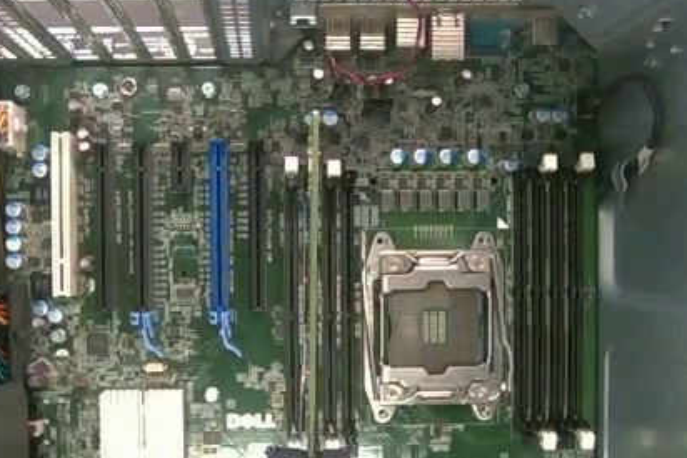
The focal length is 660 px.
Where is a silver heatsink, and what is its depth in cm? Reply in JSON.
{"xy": [140, 433], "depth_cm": 34.8}
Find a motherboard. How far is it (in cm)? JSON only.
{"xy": [252, 427], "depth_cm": 35.8}
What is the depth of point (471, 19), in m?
0.337
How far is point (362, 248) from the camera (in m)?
0.356
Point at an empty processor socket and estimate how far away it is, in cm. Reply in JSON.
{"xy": [432, 325], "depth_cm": 35.6}
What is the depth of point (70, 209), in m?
0.345
